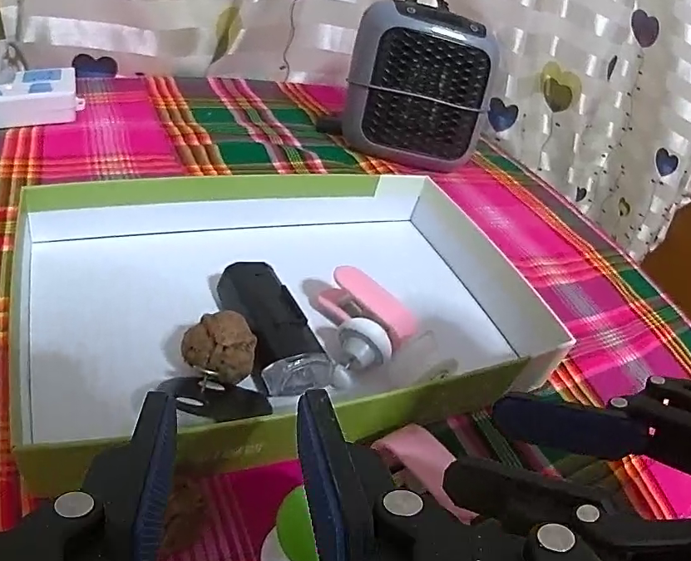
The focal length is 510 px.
Q1. How much distance separates the camera from the spot at pixel (347, 159)? Round it.
A1. The estimated depth of the spot at pixel (347, 159) from the camera is 16 inches.

Q2. Please tell me the depth of the spot at pixel (148, 472) as seen from the camera. Round it.
A2. The distance from the camera to the spot at pixel (148, 472) is 3 inches.

Q3. Quick one: depth of the spot at pixel (492, 83)? Round it.
A3. From where the picture was taken, the spot at pixel (492, 83) is about 15 inches away.

Q4. What's the straight distance from the spot at pixel (492, 83) over to the spot at pixel (148, 472)? Round it.
A4. As the crow flies, the spot at pixel (492, 83) to the spot at pixel (148, 472) is 16 inches.

Q5. need distance the spot at pixel (485, 299) to the spot at pixel (444, 42)
Round it.
A5. The 3D distance between the spot at pixel (485, 299) and the spot at pixel (444, 42) comes to 8 inches.

Q6. At what distance from the camera does the spot at pixel (444, 42) appear? Round it.
A6. The spot at pixel (444, 42) lies at roughly 14 inches from the camera.

Q7. Estimate the distance from the camera to the spot at pixel (665, 355). Round it.
A7. The spot at pixel (665, 355) appears at a camera distance of 12 inches.

Q8. Camera-to-spot at pixel (485, 299) range? Round it.
A8. Seen from the camera, the spot at pixel (485, 299) lies at a depth of 11 inches.

